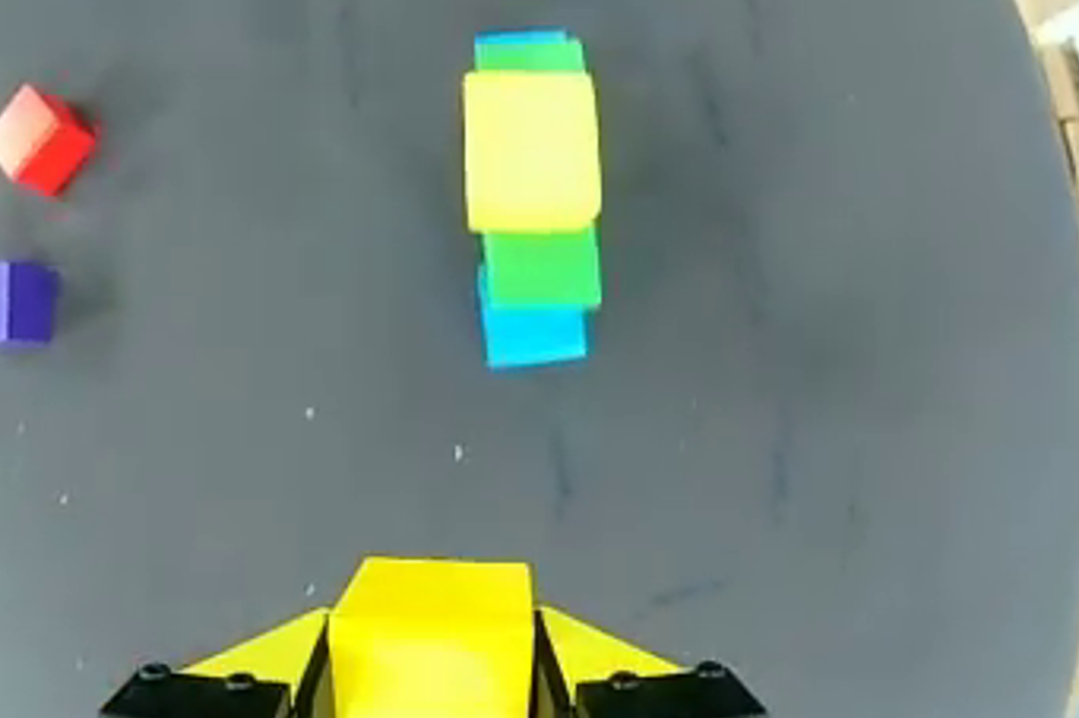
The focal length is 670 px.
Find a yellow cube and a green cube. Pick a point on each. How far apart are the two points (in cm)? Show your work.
Yellow cube: at (533, 121), depth ≈ 14.1 cm
Green cube: at (533, 270), depth ≈ 17.1 cm
Difference across the image ≈ 2.9 cm
Depth difference = 17.1 - 14.1 = 3.0 cm
Total distance = sqrt(difference across the image^2 + depth difference^2) = sqrt(2.9^2 + 3.0^2) = 4.2 cm
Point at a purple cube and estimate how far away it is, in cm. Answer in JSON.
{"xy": [4, 302], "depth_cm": 20.4}
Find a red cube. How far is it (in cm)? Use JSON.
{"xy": [39, 143], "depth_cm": 20.3}
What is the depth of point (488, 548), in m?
0.233
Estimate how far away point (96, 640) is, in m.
0.238
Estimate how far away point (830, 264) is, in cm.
22.6
